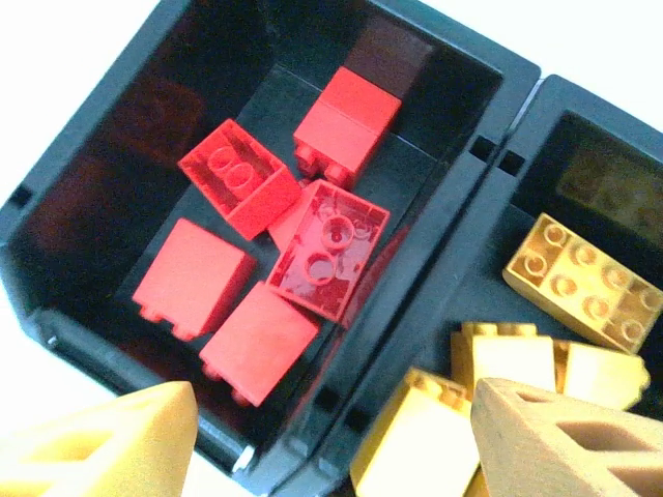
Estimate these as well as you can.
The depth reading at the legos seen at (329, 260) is 16.3 cm.
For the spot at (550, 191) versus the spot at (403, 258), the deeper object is the spot at (550, 191).
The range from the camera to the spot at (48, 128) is 21.1 cm.
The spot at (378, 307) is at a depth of 12.0 cm.
